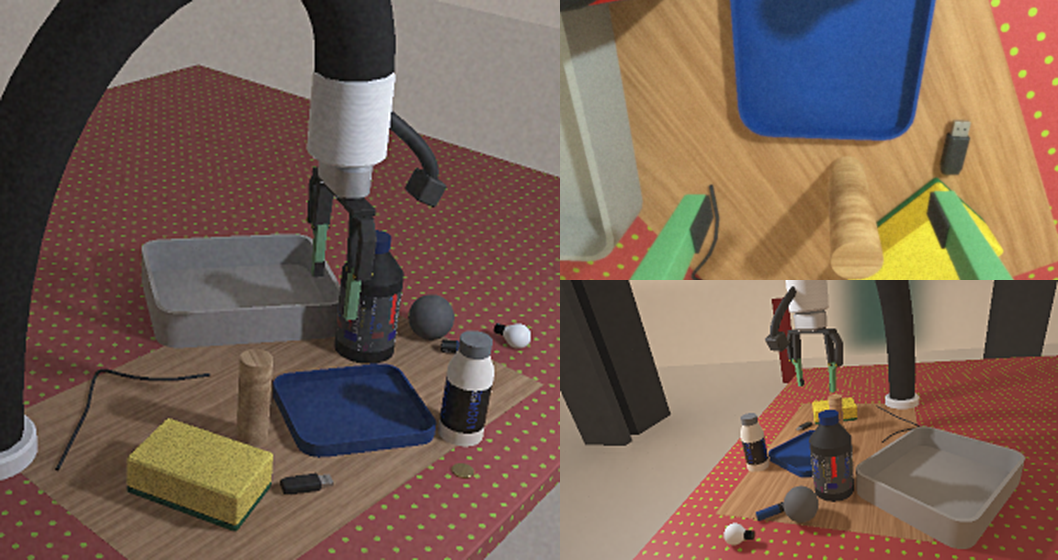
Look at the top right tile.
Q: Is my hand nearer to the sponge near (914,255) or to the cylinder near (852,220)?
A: the cylinder
